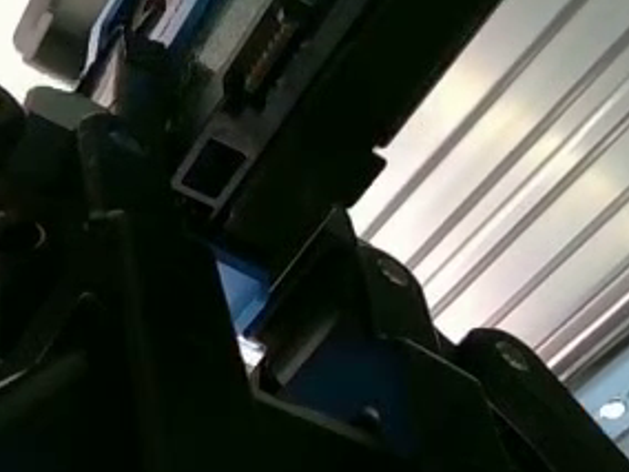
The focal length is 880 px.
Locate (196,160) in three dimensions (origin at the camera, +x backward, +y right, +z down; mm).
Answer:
(-126, -17, -11)

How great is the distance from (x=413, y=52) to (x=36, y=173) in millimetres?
53

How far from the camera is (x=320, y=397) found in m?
0.122

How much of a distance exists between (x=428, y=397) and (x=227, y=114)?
0.048 m

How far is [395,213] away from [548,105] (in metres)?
0.113

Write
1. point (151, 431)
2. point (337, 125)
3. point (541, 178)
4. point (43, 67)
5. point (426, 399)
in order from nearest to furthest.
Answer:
point (151, 431), point (426, 399), point (337, 125), point (43, 67), point (541, 178)

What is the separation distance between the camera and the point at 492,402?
123 millimetres

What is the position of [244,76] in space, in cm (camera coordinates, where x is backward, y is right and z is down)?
(-12.6, -1.0, -2.3)

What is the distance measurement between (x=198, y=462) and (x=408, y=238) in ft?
1.739

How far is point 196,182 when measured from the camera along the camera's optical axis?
127 mm

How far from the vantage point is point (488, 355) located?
0.429ft

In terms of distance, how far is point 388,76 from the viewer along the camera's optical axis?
12.3cm

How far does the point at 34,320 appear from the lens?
104 mm

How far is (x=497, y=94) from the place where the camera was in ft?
1.791

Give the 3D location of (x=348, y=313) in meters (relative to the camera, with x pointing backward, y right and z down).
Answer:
(-0.126, 0.004, 0.011)

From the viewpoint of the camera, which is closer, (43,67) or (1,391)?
(1,391)

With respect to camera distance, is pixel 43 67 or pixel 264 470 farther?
pixel 43 67

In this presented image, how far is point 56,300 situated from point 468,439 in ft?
0.158

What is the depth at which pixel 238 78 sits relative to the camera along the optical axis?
12.6 centimetres

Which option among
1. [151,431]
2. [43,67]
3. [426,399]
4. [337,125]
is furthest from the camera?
[43,67]

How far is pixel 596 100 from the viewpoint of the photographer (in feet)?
1.827

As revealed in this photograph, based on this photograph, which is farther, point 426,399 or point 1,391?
point 426,399

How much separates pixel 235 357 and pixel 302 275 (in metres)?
0.050
